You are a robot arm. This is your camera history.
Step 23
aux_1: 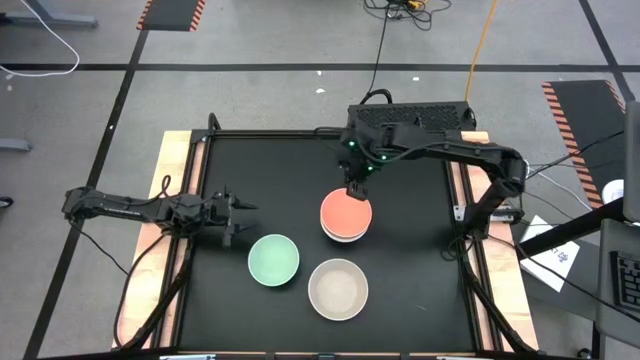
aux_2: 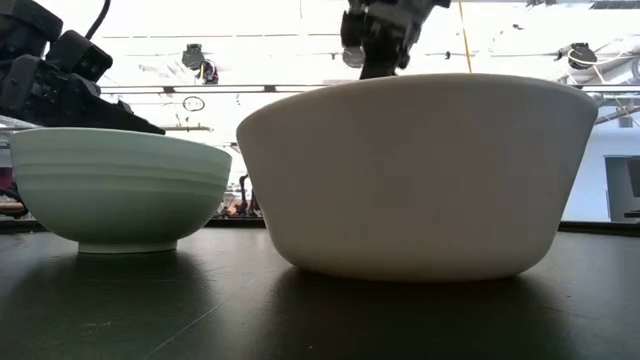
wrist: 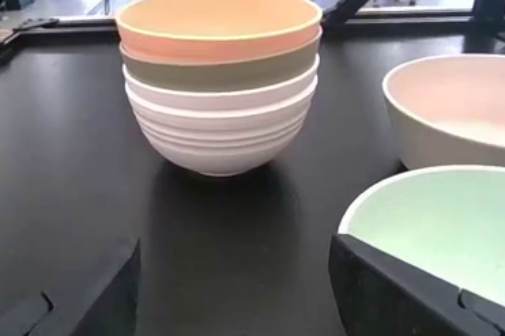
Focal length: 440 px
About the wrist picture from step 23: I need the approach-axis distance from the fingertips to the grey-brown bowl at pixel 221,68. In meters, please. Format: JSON {"value_m": 0.190}
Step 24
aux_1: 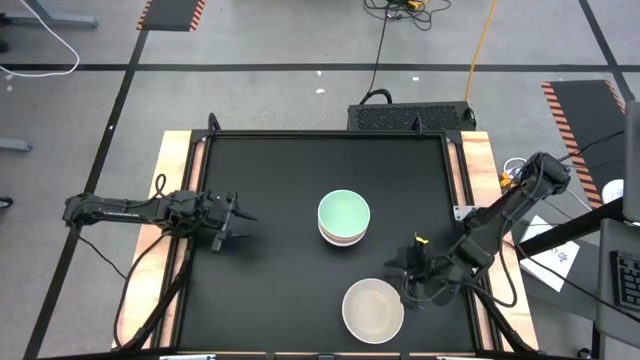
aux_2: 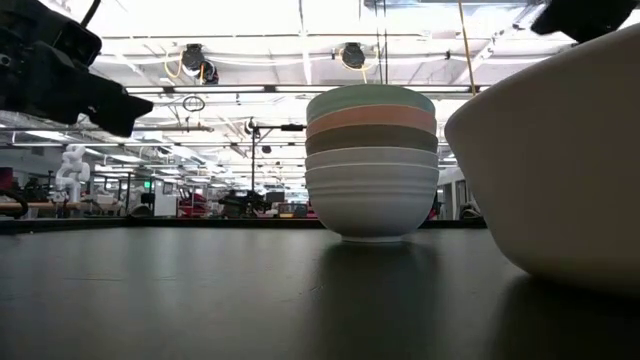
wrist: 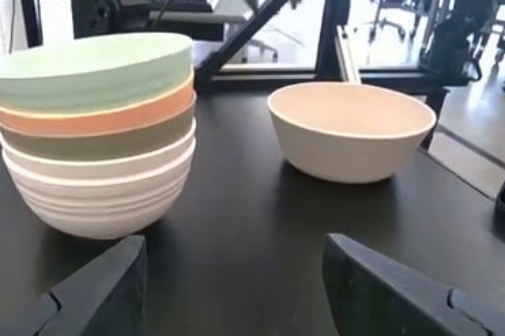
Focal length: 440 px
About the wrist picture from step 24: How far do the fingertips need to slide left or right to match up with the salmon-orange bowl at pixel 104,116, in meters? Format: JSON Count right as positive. {"right_m": -0.071}
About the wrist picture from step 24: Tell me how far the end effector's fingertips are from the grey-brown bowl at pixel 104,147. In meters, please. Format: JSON {"value_m": 0.205}
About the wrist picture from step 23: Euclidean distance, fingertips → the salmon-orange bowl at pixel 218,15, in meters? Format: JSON {"value_m": 0.321}
